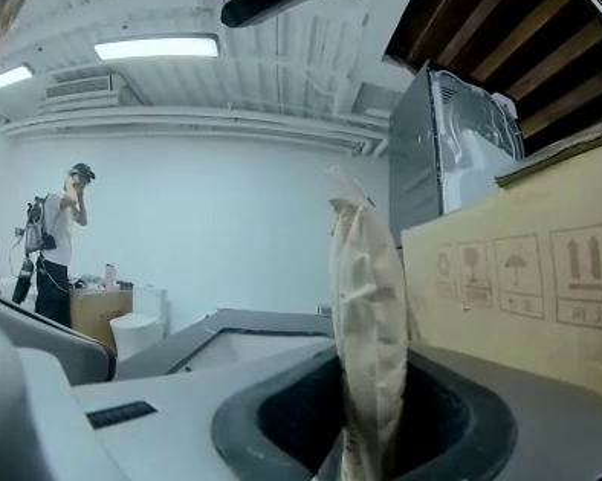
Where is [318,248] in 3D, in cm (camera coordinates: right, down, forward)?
(19.2, 8.7, 259.2)

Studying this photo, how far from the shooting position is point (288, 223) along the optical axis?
103.53 inches

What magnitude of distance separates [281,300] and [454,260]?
93.59 inches

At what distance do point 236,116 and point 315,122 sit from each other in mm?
858

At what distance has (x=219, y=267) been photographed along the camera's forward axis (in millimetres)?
2535

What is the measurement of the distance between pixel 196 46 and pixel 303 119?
4.149 ft

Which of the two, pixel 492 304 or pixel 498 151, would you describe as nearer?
pixel 492 304

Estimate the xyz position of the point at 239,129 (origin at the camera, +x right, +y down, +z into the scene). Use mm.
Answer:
(-769, -1278, 2602)

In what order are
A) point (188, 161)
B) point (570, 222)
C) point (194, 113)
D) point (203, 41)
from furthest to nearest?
point (188, 161), point (194, 113), point (203, 41), point (570, 222)

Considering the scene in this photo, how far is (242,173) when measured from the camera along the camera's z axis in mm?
2703

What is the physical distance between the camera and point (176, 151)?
8.958 feet

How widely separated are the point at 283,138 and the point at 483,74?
2.138m

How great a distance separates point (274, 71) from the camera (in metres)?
2.059

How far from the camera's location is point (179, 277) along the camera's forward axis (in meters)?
2.502

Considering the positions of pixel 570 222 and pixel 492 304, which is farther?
pixel 492 304

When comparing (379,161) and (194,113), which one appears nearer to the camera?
(194,113)

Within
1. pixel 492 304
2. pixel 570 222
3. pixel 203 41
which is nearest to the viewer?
pixel 570 222

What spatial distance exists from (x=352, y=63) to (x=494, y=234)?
200.9 cm

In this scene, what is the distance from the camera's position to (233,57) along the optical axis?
173.0 cm

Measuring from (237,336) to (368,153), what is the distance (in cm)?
274.2

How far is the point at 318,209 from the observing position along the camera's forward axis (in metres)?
2.665

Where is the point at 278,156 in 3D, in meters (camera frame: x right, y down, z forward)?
(-0.293, -1.003, 2.746)

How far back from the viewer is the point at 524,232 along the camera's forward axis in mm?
125
